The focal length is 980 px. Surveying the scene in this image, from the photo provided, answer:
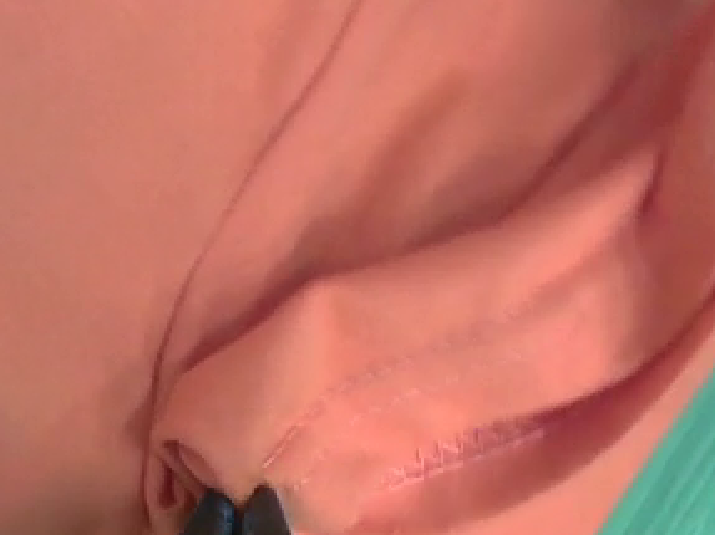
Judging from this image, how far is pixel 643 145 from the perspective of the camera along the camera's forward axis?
0.169 meters

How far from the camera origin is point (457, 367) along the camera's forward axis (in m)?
0.159

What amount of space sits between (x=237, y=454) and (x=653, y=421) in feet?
0.447

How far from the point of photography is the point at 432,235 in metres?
0.169

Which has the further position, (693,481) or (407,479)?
(693,481)

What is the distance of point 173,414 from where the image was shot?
0.141 m

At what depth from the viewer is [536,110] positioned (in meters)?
0.178

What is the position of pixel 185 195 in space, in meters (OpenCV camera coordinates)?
(-0.025, -0.010, 0.143)

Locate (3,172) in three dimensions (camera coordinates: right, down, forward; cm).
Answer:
(-4.6, -1.2, 12.6)

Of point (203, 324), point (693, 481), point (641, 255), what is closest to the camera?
point (203, 324)

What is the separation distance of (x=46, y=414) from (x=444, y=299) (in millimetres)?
63

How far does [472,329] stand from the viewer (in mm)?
158

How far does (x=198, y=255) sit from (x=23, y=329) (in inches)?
1.14

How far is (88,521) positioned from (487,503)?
0.070m

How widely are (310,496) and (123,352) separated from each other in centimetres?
3.8

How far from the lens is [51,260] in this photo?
13.2 cm

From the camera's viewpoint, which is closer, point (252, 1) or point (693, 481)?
point (252, 1)

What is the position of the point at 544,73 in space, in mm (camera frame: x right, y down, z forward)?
(32, -33, 178)

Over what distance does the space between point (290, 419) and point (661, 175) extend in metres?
0.073

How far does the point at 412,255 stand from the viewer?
6.10 inches

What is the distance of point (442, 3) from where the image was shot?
0.165 meters

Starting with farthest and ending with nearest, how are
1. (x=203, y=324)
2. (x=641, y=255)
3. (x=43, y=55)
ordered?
(x=641, y=255) > (x=203, y=324) > (x=43, y=55)
